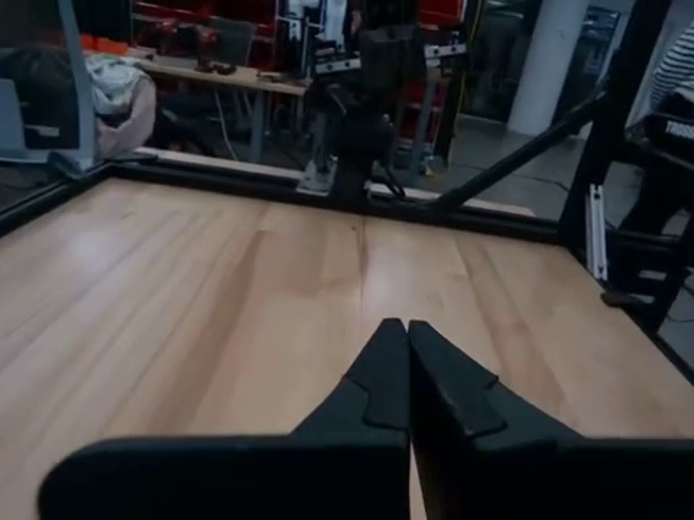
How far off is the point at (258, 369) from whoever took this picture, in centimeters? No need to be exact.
roughly 38 cm

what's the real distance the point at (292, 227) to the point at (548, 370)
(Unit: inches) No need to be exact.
roughly 15 in

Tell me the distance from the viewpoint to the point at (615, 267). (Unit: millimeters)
roughly 737 mm

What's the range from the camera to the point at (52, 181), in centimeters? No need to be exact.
roughly 66 cm

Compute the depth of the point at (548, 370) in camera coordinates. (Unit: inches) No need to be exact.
roughly 17 in

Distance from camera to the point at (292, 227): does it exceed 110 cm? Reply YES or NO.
NO

